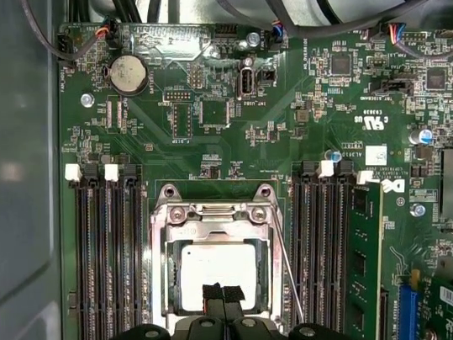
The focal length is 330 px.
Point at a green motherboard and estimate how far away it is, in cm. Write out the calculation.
Pixel: (199, 114)
Endpoints: (61, 188), (449, 197)
Size in pixels = √((449 − 61)² + (197 − 188)²) = 388 px
Actual size ≈ 22.7 cm
Distance from the camera = focal length × actual size ÷ size in pixels = 330 × 22.7 ÷ 388 = 19.3 cm
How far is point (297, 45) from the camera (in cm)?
19.3
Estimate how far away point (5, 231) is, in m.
0.140
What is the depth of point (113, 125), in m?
0.190
